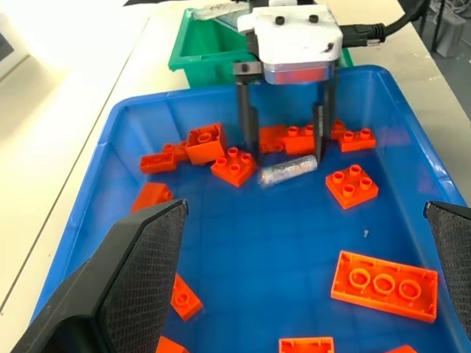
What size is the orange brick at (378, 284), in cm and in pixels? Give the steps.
Physical span ≈ 5.9 cm
Edges: (335, 275), (436, 297)
Span in pixels = √((436 − 335)² + (297 − 275)²) = 103 px
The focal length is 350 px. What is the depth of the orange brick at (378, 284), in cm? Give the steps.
Depth = focal length × physical span / span in pixels = 350 × 5.9 / 103 = 20.0 cm
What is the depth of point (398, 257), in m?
0.227
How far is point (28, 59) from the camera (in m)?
0.502
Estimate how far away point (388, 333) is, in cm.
19.8
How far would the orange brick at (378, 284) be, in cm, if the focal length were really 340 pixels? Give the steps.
Depth = focal length × physical span / span in pixels = 340 × 5.9 / 103 = 19.5 cm
